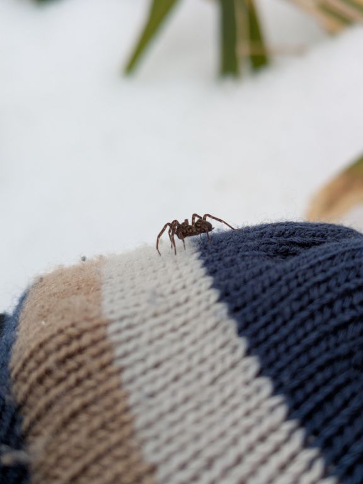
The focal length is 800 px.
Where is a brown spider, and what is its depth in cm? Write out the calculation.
Position in the image: (189, 229)
Opposite edges: (156, 239), (223, 220)
Span in pixels = √((223 - 156)² + (239 - 220)²) = 70 px
Real span ≈ 1.7 cm
Depth = focal length · real span / span in pixels = 800 · 1.7 / 70 = 19.4 cm
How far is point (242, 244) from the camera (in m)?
0.181
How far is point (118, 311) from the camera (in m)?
0.166
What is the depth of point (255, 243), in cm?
18.1
